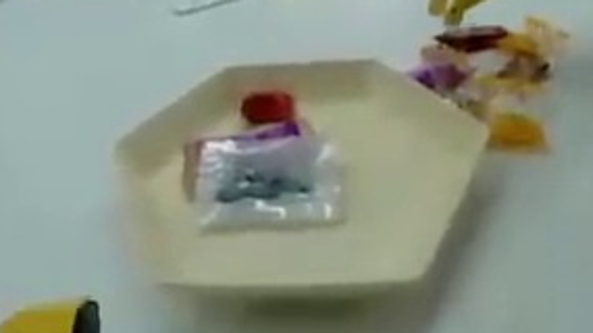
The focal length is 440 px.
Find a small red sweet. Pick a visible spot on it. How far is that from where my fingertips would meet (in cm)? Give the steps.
Where the fingertips would meet: at (349, 285), depth ≈ 12.4 cm
Small red sweet: at (267, 107), depth ≈ 30.8 cm
Ahead = object depth − fingertip depth = 30.8 − 12.4 = 18.4 cm
Right of the fingertips ≈ -6.1 cm
Down from the fingertips ≈ -5.6 cm
Total distance = √(ahead² + right² + down²) = √(18.4² + (-6.1)² + (-5.6)²) = 20.2 cm
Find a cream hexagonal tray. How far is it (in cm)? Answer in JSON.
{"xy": [398, 184], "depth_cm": 25.6}
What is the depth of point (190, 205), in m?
0.238
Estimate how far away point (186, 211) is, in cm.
23.6
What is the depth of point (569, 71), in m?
0.386
